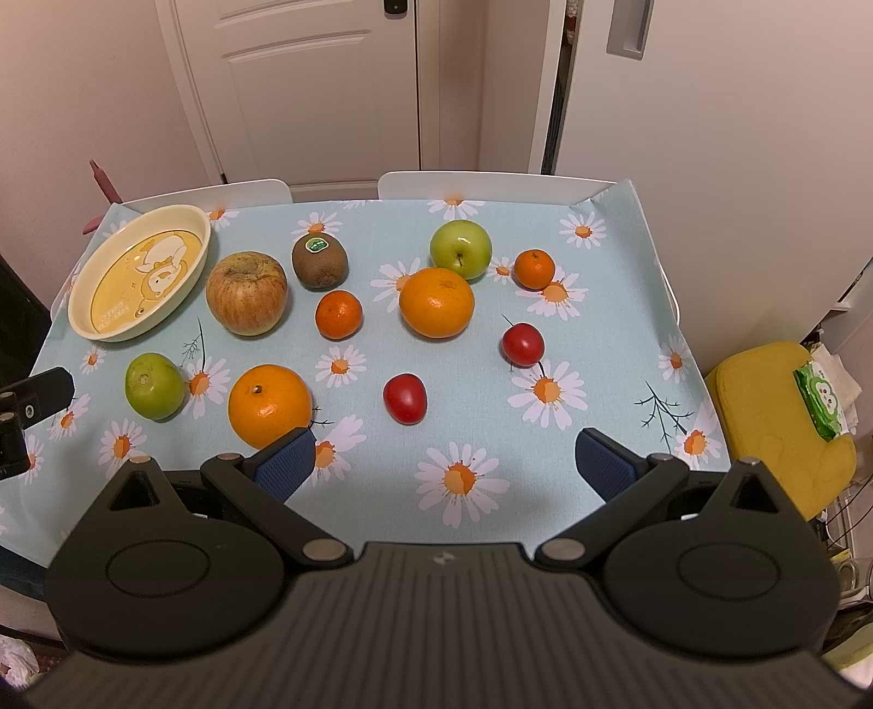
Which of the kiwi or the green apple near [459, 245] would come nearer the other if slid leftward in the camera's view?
the green apple

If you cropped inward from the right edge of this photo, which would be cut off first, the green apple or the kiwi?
the green apple

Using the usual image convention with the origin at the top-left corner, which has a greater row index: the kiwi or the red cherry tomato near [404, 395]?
the red cherry tomato

